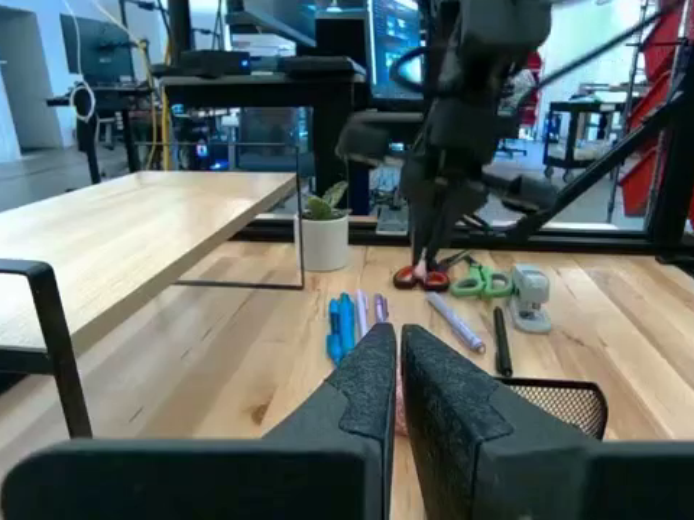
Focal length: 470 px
(1) Estimate the true distance between the spot at (380, 80) and the spot at (412, 483).
1. 210.2 cm 2. 61.3 cm 3. 92.5 cm 4. 139.4 cm
Solution: 3. 92.5 cm
(2) For this image, determine the depth of the spot at (380, 80).
1. 104.6 cm 2. 72.3 cm
Solution: 1. 104.6 cm
(3) I want to know how far the spot at (412, 483) is from the camera.
1. 30.2 cm 2. 16.7 cm
Solution: 1. 30.2 cm
(4) Looking at this photo, is the spot at (58, 377) farther from the camera than the spot at (276, 293)?
1. Yes 2. No
Solution: 2. No
(5) what depth is the spot at (477, 32) at
1. 9.9 cm 2. 14.5 cm 3. 30.8 cm 4. 21.1 cm
Solution: 3. 30.8 cm
(6) Does the spot at (120, 94) sit beyond the 200 cm mark from the camera?
1. No 2. Yes
Solution: 2. Yes
